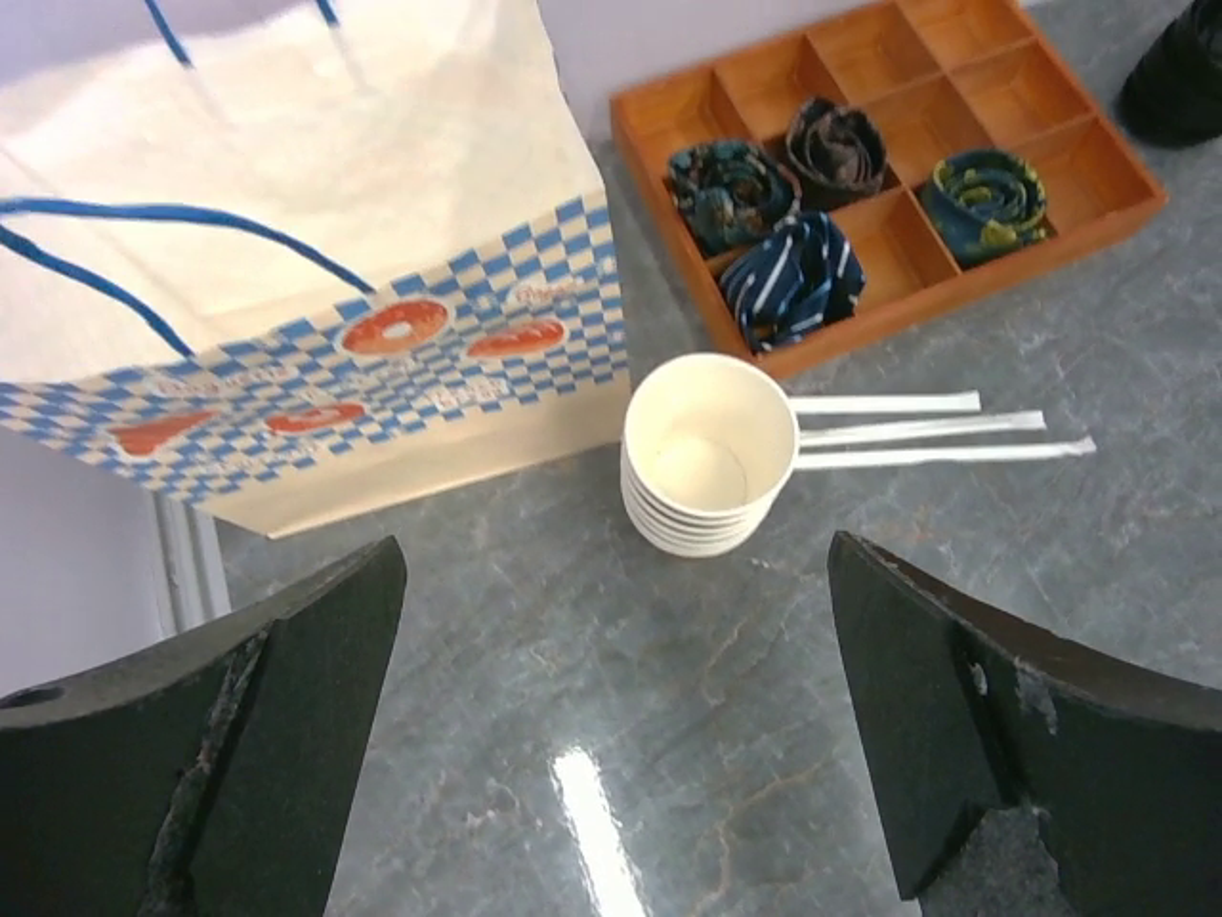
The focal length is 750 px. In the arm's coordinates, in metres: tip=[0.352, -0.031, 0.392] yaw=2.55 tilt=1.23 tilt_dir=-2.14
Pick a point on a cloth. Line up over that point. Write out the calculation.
Cloth: pixel (799, 281)
Where the gripper would land: (658, 683)
Offset right in the image ≈ 0.105 m
Offset up in the image ≈ 0.261 m
Image right, in the arm's axes = (cos(yaw), sin(yaw)) = (cos(2.55), sin(2.55)) = (-0.830, 0.558)
Image up, in the arm's axes = (-sin(yaw), cos(yaw)) = (-0.558, -0.830)
Move = offset right × image right + offset up × image up = 0.105 × (-0.830, 0.558) + 0.261 × (-0.558, -0.830) = (-0.233, -0.158) m
Target = tip + move = (0.352, -0.031) + (-0.233, -0.158) = (0.119, -0.189) m
Length of the move = √((-0.233)² + (-0.158)²) = 0.282 m
Lined up to begin with (within 0.02 m)? 0.282 ≥ 0.02, so no
